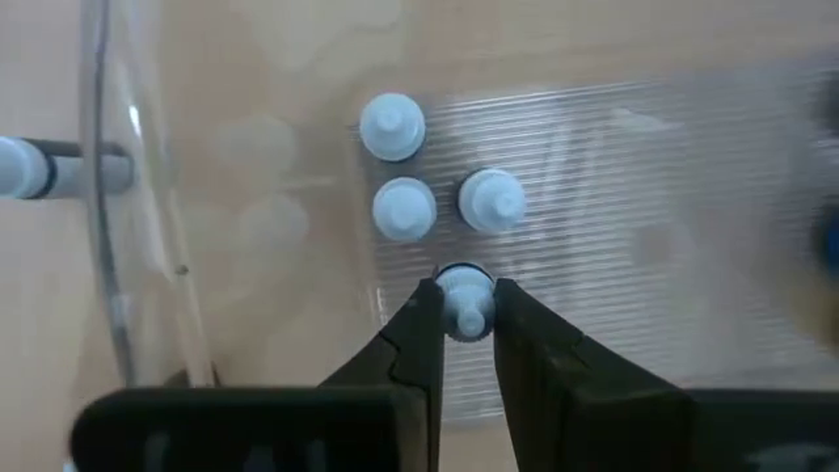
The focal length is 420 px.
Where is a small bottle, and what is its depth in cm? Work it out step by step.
Location: (490, 196)
Endpoints: (458, 201), (526, 201)
Size in the image = 526 - 458 = 68 px
True size: about 2.1 cm
Depth = focal length * true size / size in the image = 420 * 2.1 / 68 = 13.0 cm
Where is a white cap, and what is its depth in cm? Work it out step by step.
Location: (403, 201)
Endpoints: (372, 209), (435, 209)
Size in the image = 435 - 372 = 63 px
True size: about 1.9 cm
Depth = focal length * true size / size in the image = 420 * 1.9 / 63 = 12.7 cm
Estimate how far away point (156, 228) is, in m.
0.145
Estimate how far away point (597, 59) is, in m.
0.142
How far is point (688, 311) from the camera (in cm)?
15.6
